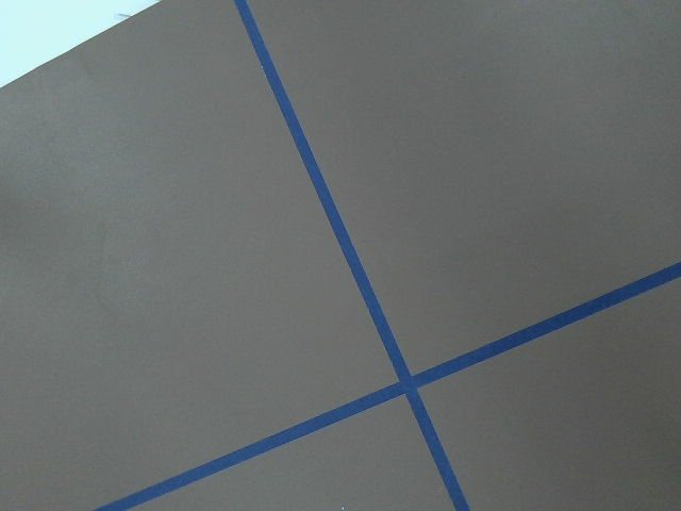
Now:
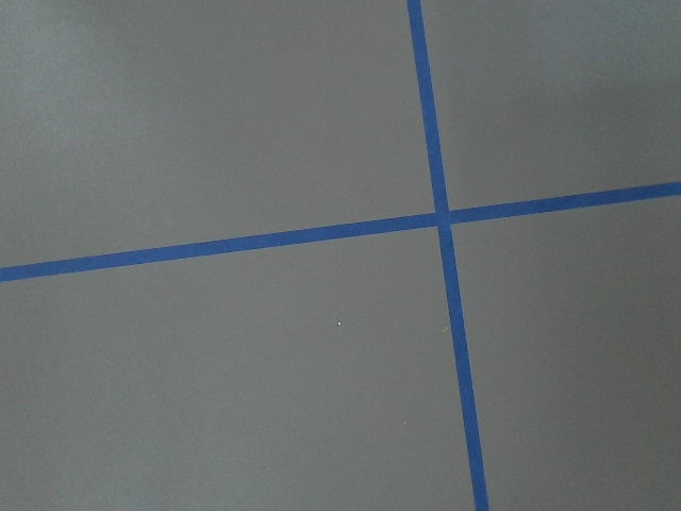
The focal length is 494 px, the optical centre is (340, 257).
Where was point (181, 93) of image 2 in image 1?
[158, 339]
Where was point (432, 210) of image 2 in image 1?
[396, 379]
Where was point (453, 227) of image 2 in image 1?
[420, 391]
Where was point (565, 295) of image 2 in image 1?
[543, 426]
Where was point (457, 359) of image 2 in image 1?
out of view
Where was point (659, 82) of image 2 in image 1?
[567, 203]
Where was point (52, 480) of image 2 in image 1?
out of view
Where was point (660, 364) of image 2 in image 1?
[659, 470]
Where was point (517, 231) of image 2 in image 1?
[479, 378]
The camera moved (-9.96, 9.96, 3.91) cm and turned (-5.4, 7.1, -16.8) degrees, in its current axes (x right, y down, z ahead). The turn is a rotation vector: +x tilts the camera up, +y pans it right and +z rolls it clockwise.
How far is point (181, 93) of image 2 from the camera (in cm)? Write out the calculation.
Match in image 1: (158, 339)
Lens distortion: small
Corrected for the turn = (158, 339) rotated by (5.4, -7.1, 16.8) degrees = (77, 228)
Parallax in y = 228 - 93 = 135 px
Pixels from centre = 228 - 257 = -29 px
Depth = (focal length * move down - pixels from centre * move ahead) / parallax = (494 * 9.96 - (-29) * 3.91) / 135 = (4920.24 - (-113.39)) / 135 = 5033.63 / 135 = 37.3 cm
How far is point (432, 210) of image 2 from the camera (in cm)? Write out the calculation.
Match in image 1: (396, 379)
Lens distortion: small
Corrected for the turn = (396, 379) rotated by (5.4, -7.1, 16.8) degrees = (305, 333)
Parallax in x = 305 - 432 = -127 px
Pixels from centre = 305 - 340 = -35 px
Depth = (focal length * move right - pixels from centre * move ahead) / parallax = (494 * (-9.96) - (-35) * 3.91) / (-127) = (-4920.24 - (-136.85)) / (-127) = -4783.39 / (-127) = 37.7 cm
